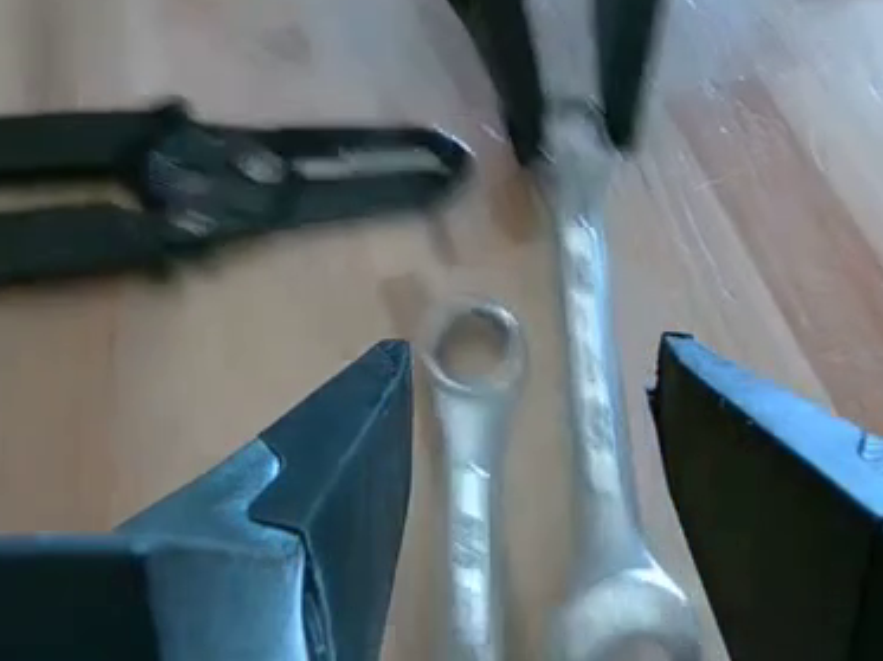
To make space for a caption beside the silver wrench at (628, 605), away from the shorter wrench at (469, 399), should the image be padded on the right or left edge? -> right
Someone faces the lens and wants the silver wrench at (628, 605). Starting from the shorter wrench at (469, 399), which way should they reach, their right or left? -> left
